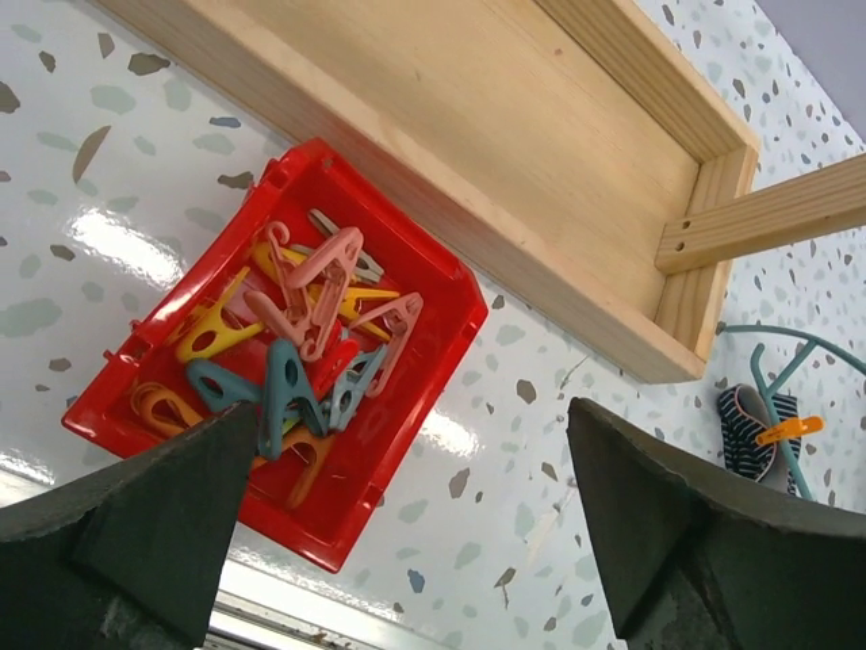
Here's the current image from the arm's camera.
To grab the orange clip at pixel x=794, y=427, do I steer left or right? right
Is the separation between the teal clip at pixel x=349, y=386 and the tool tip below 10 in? yep
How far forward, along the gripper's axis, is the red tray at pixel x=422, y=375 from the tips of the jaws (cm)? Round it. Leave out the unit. 7
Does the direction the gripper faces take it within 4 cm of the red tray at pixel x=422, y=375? nope
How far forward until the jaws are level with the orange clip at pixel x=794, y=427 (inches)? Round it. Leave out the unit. 5
